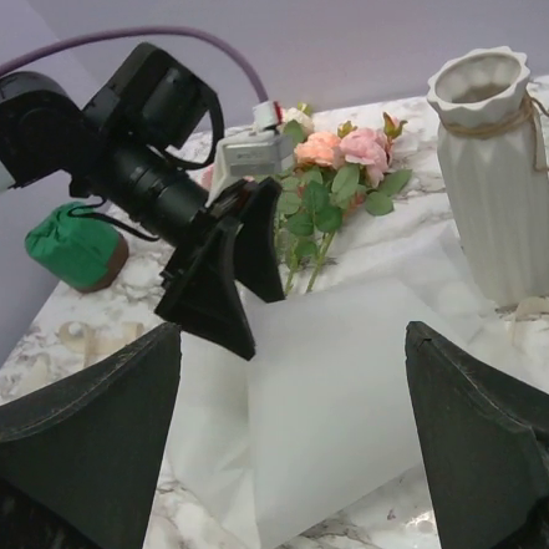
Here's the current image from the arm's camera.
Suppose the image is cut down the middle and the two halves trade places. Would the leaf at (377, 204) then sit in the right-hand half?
no

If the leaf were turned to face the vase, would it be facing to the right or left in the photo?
right

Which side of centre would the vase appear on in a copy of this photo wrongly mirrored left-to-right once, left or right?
left

